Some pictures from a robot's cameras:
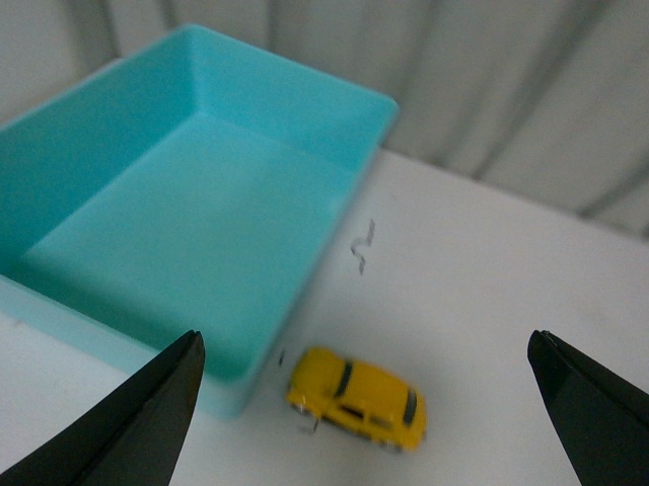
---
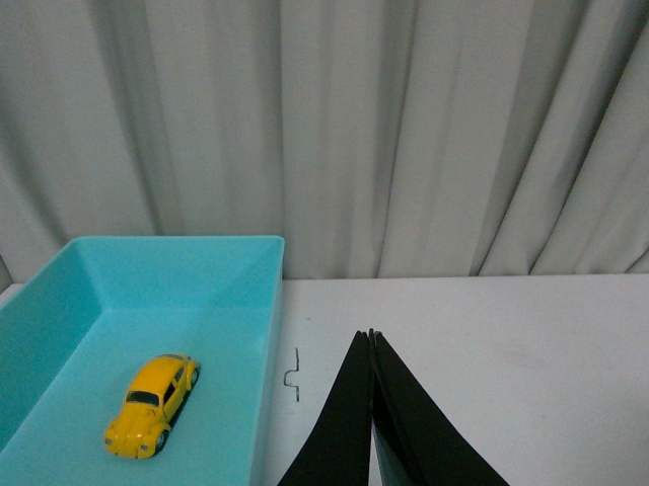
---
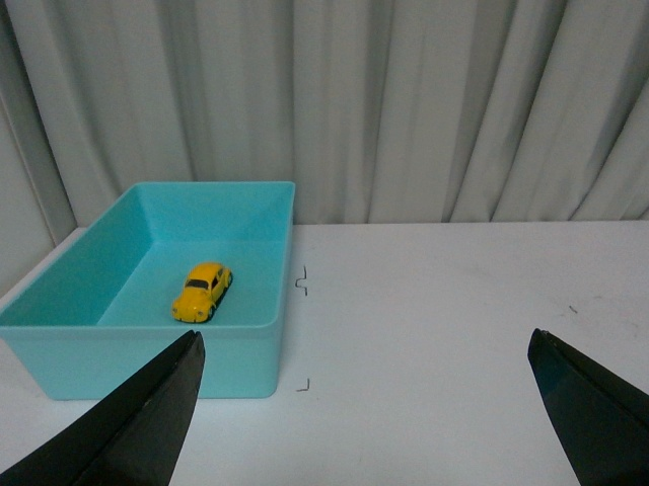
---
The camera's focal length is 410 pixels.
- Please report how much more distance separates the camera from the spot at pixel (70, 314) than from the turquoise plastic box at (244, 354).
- 9.6 cm
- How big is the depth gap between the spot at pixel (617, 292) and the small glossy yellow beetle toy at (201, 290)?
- 8.1 cm
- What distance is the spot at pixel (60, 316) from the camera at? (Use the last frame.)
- 42.1 cm
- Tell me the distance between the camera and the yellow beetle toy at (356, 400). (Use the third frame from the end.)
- 27.5 cm
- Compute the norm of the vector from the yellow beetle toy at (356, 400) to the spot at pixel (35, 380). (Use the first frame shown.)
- 22.4 cm
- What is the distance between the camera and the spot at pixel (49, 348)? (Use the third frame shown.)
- 33.7 cm
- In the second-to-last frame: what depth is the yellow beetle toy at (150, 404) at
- 33.7 cm
